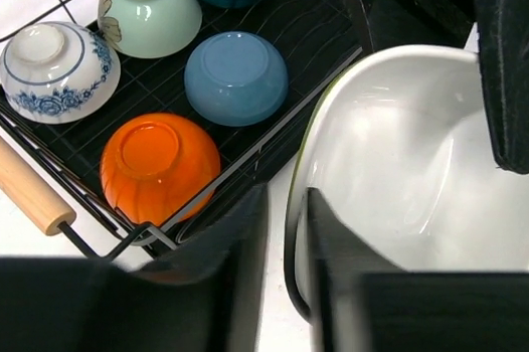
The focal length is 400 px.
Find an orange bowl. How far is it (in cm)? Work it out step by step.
Position in the image: (160, 158)
Endpoints: (109, 204), (198, 125)
Apparent size = sqrt((198 - 109)^2 + (204 - 125)^2) = 119 px
True size ≈ 11.0 cm
Depth = focal length * true size / apparent size = 400 * 11.0 / 119 = 37.0 cm
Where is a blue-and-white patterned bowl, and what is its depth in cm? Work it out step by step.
Position in the image: (59, 70)
Endpoints: (59, 22), (59, 123)
Apparent size = 123 - 22 = 101 px
True size ≈ 10.3 cm
Depth = focal length * true size / apparent size = 400 * 10.3 / 101 = 40.8 cm
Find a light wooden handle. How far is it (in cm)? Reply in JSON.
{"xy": [6, 168], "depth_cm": 21.4}
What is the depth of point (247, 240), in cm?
9.2
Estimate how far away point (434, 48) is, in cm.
12.1
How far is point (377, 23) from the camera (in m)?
0.166
